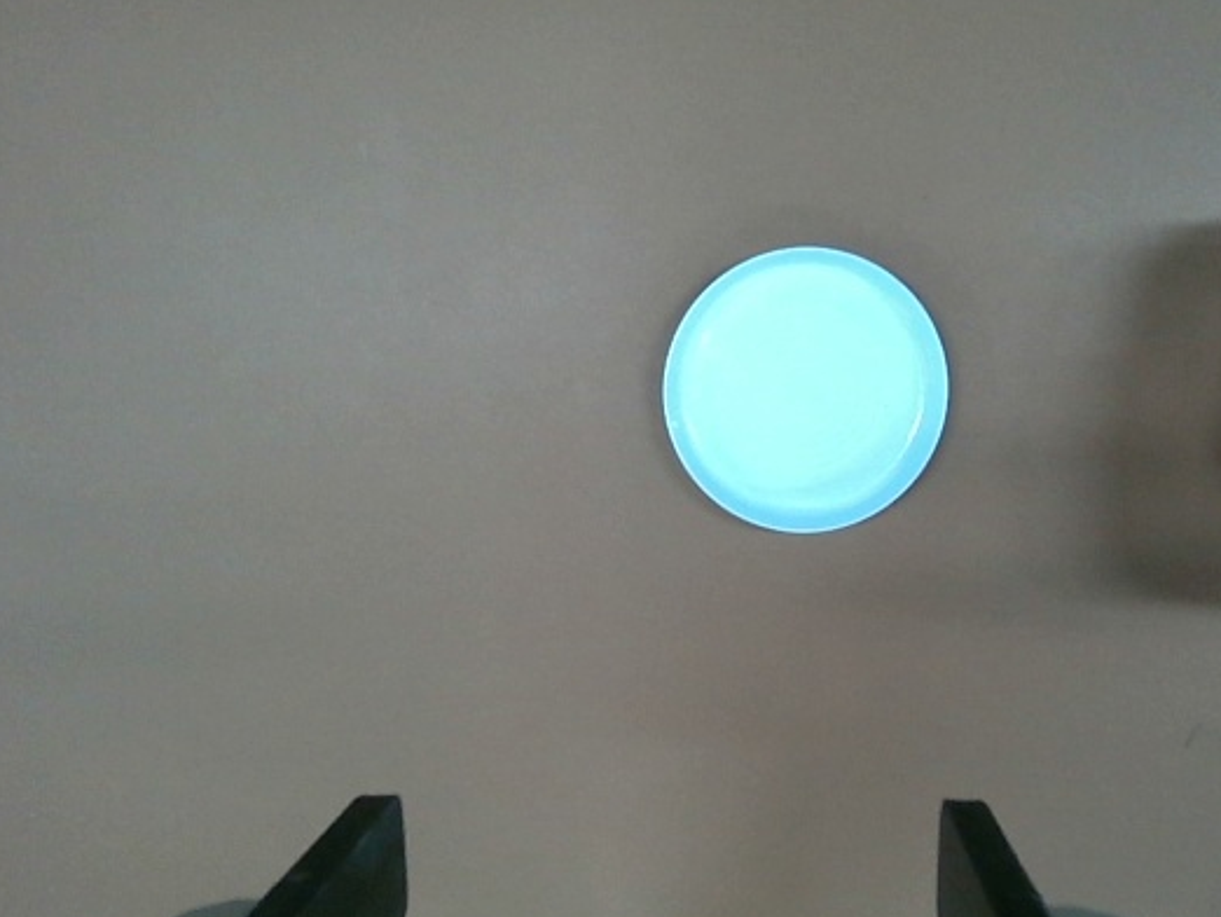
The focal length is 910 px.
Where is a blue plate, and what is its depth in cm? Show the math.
Pixel: (808, 389)
Endpoints: (805, 246), (805, 532)
Span in the image = 532 - 246 = 286 px
Real span ≈ 18.6 cm
Distance = focal length · real span / span in the image = 910 · 18.6 / 286 = 59.2 cm
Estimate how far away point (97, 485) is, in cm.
63.5
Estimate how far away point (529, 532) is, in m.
0.632
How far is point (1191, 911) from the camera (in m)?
0.668
